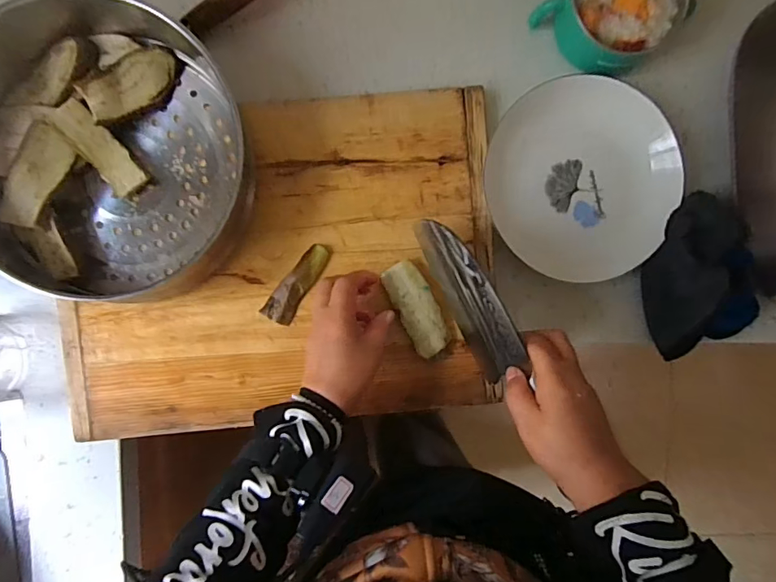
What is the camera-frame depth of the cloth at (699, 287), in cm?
47.3
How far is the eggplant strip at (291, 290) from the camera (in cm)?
47.0
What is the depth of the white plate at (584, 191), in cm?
48.0
